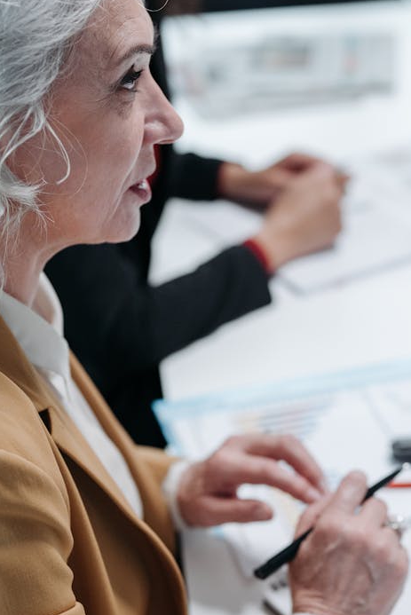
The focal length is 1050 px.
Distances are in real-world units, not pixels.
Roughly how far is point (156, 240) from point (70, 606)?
114cm

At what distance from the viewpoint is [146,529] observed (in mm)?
993

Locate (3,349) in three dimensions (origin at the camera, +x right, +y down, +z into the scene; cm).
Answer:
(-17, 3, 88)

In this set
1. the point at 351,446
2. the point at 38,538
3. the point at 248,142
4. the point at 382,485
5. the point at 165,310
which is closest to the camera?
the point at 38,538

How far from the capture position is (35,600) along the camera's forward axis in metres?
0.75

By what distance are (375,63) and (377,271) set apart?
3.11 feet

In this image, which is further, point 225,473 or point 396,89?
point 396,89

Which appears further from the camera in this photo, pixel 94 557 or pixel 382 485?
pixel 382 485

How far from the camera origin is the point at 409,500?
3.85 ft

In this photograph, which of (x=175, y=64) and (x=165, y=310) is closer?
(x=165, y=310)

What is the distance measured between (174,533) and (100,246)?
44 centimetres

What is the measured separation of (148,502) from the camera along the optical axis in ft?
3.85

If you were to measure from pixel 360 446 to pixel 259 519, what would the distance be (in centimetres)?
19

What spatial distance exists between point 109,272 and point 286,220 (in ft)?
1.26

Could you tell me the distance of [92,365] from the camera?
5.07 feet

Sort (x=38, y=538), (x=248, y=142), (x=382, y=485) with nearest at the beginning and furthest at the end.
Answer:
(x=38, y=538) → (x=382, y=485) → (x=248, y=142)

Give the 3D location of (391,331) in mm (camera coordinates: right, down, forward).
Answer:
(270, 35, 1515)

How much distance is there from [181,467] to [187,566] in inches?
5.7

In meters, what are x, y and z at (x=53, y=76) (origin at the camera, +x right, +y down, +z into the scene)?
(-0.12, -0.18, 0.82)

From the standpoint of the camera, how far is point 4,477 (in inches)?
29.7

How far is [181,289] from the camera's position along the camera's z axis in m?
1.57

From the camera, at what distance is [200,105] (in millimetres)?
2403

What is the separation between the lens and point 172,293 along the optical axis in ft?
5.11
